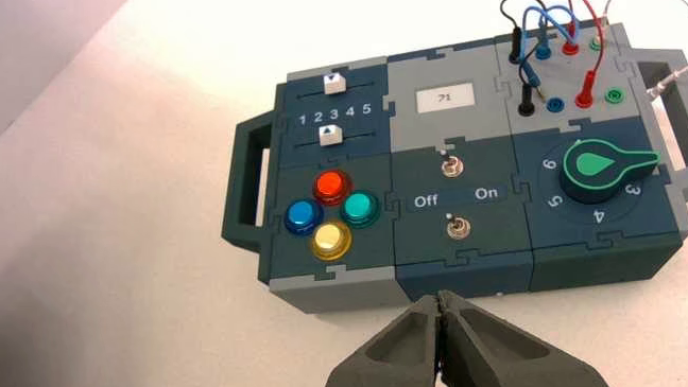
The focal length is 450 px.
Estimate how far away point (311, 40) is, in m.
0.580
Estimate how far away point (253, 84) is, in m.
0.567
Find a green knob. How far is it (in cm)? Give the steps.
Position in the image: (600, 166)
Endpoints: (562, 164), (634, 181)
Size in pixels = √((634 - 562)² + (181 - 164)²) = 74 px
True size ≈ 5.5 cm
Depth = focal length · true size / size in pixels = 450 · 5.5 / 74 = 33.4 cm
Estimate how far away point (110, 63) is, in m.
0.640
